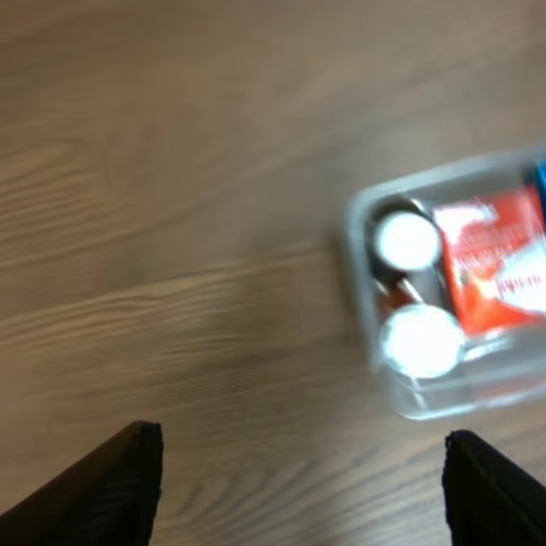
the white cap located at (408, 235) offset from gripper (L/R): right by 0.055 m
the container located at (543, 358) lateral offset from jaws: right by 0.181 m
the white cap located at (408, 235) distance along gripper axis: 0.161 m
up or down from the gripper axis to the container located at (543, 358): down
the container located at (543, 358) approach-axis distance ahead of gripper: 0.228 m
